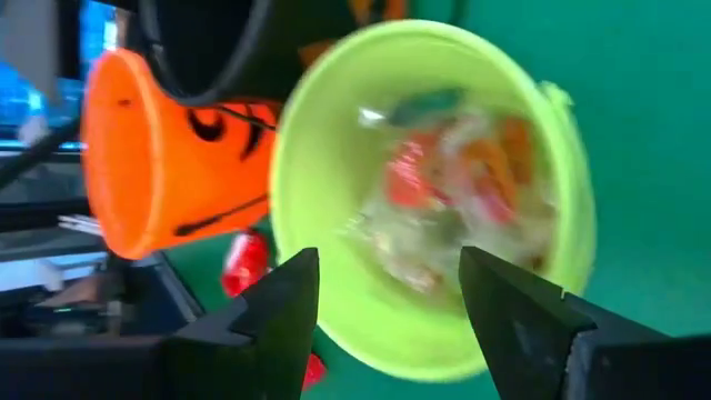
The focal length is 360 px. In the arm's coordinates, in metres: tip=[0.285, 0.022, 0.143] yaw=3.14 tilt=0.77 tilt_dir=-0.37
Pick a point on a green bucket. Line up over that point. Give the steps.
Green bucket: pixel (322, 190)
Where the gripper would land: (477, 234)
Offset right in the picture ≈ -0.097 m
Offset up in the picture ≈ 0.014 m
Picture right, in the arm's axes = (cos(yaw), sin(yaw)) = (cos(3.14), sin(3.14)) = (-1.000, 0.002)
Picture up, in the arm's axes = (-sin(yaw), cos(yaw)) = (-0.002, -1.000)
Move = offset right × picture right + offset up × picture up = -0.097 × (-1.000, 0.002) + 0.014 × (-0.002, -1.000) = (0.097, -0.014) m
Target = tip + move = (0.285, 0.022) + (0.097, -0.014) = (0.382, 0.008) m
Distance to move = √(0.097² + (-0.014)²) = 0.098 m
Already lined up (within 0.02 m)? 0.098 ≥ 0.02, so no
